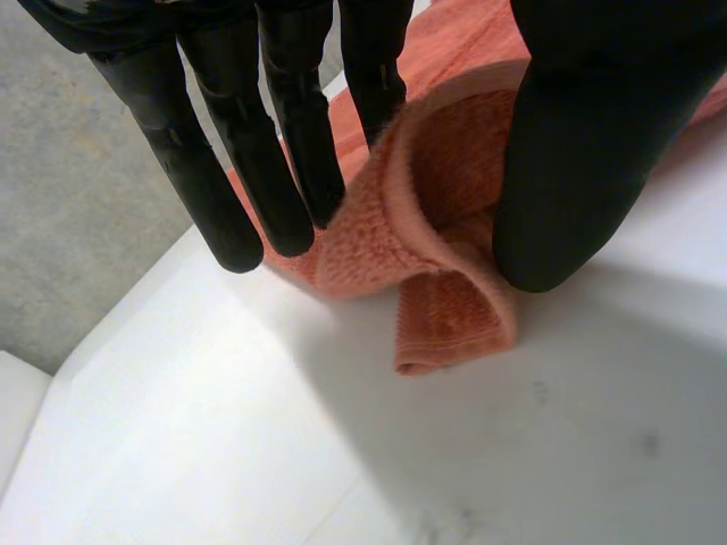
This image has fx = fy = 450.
The camera is separated from the surface at (46, 405) by 46.8 centimeters.
The camera's distance to the surface at (175, 196) comes out to 58.6 centimeters.
The camera is separated from the surface at (97, 340) by 50.4 centimeters.
